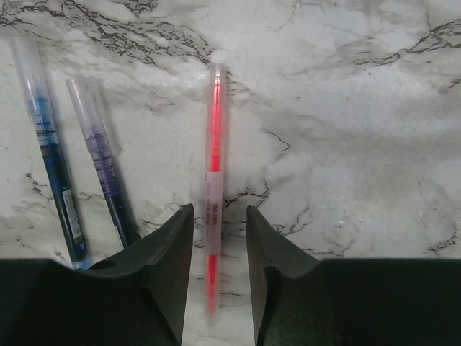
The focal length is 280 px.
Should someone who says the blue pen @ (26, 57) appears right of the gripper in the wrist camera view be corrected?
yes

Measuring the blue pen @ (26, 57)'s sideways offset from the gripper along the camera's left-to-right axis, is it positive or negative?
negative

